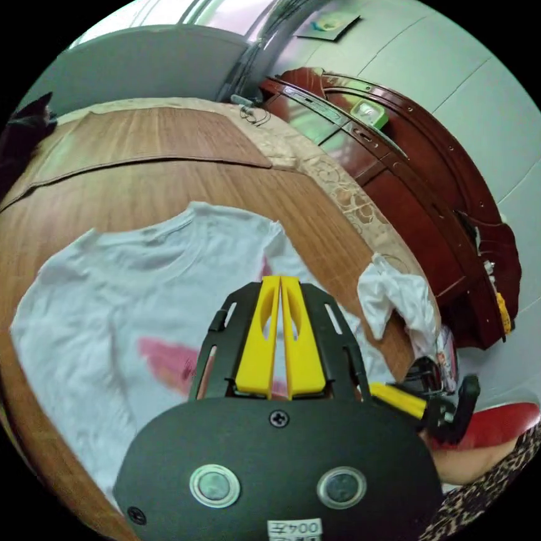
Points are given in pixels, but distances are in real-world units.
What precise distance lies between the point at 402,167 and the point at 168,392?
1.160 meters

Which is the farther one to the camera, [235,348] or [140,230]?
[140,230]

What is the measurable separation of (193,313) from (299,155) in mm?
944

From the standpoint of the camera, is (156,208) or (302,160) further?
(302,160)

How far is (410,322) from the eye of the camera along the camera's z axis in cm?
38.1

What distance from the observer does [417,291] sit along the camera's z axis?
42.9 cm

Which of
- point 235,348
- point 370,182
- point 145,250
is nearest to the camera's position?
point 235,348

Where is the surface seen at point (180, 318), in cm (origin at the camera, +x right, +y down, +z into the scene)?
(-13.5, 7.0, 23.9)

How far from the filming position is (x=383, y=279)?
42.0 cm

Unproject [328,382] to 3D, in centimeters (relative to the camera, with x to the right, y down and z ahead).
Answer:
(2.3, 4.4, 5.9)

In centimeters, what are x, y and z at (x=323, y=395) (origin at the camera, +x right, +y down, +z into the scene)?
(2.1, 4.9, 5.6)

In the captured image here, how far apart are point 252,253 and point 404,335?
537 millimetres

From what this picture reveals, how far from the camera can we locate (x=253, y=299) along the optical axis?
0.099 metres

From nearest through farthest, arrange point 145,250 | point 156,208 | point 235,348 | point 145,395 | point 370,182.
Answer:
point 235,348
point 145,395
point 145,250
point 156,208
point 370,182

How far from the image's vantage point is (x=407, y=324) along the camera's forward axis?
0.388 m

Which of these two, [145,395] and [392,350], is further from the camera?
[392,350]

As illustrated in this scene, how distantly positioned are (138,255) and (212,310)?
0.528ft

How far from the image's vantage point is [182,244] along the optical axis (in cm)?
30.2

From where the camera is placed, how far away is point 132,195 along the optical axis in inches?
12.06

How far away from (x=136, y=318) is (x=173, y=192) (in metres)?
0.298

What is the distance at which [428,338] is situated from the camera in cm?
37.0

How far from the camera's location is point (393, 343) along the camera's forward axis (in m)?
0.406

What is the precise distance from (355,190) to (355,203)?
87 mm
